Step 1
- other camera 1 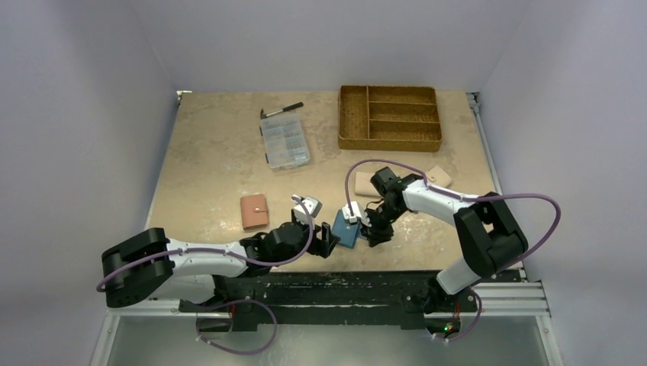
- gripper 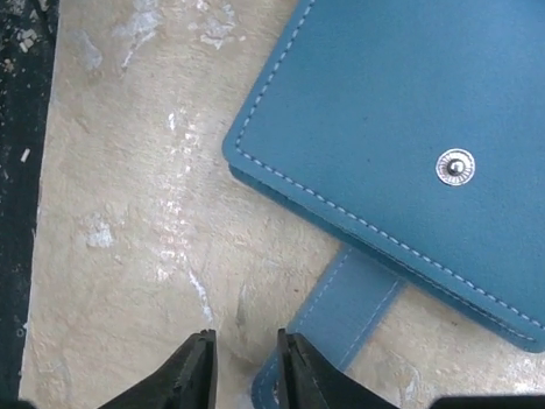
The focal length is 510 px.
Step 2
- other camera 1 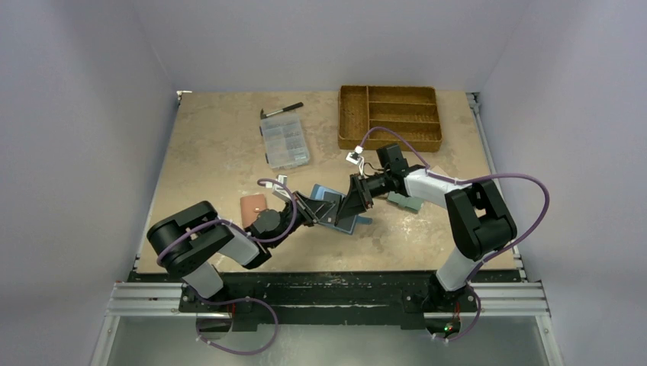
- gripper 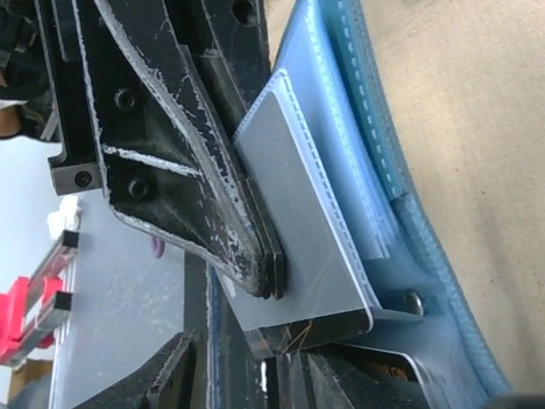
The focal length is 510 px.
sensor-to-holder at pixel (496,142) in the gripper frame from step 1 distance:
12.1 centimeters
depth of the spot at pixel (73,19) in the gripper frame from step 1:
15.8 centimeters
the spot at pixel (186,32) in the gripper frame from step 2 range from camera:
14.6 centimeters
